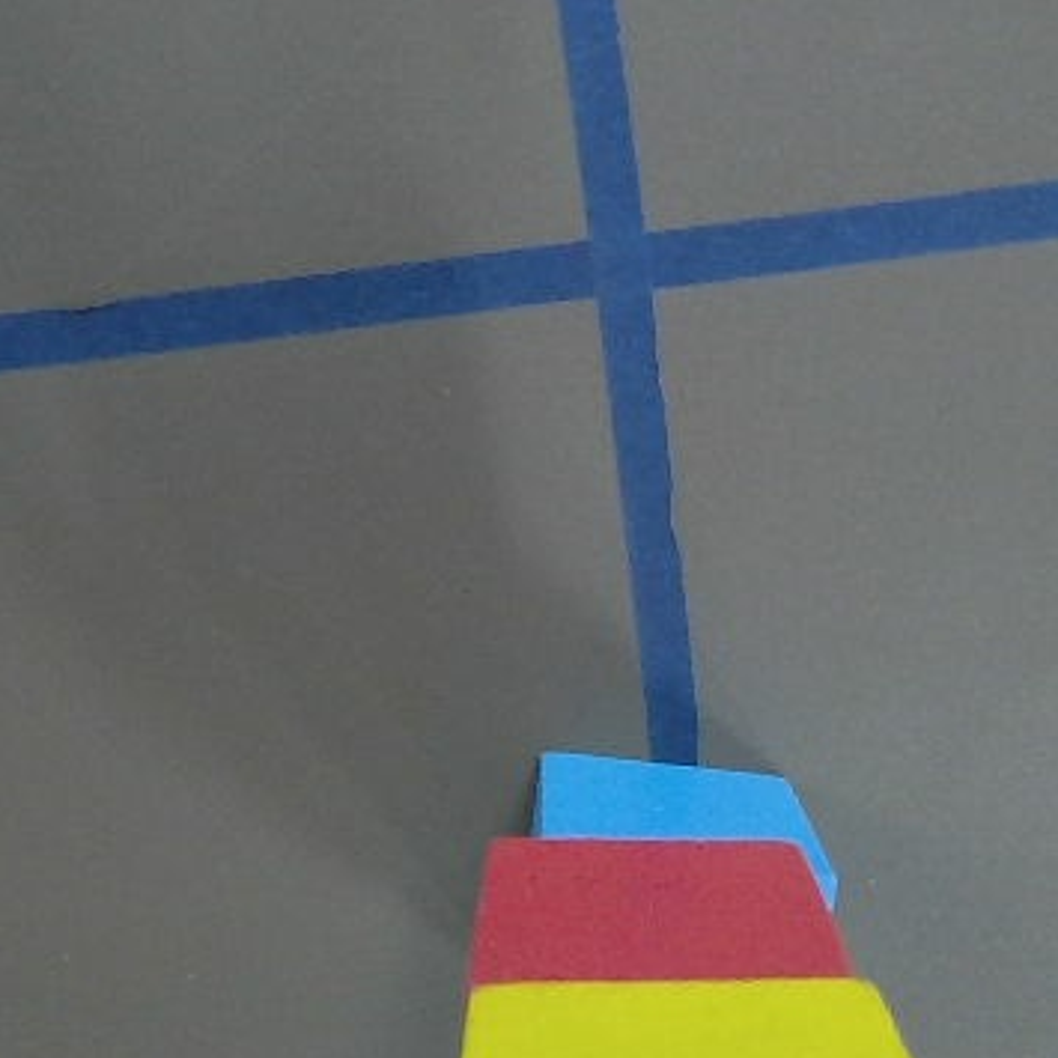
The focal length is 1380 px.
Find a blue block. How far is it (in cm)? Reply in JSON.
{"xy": [588, 794], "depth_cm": 24.8}
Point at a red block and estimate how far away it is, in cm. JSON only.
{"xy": [603, 907], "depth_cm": 19.2}
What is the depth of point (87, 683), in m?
0.260
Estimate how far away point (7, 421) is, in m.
0.250
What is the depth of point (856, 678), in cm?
26.6
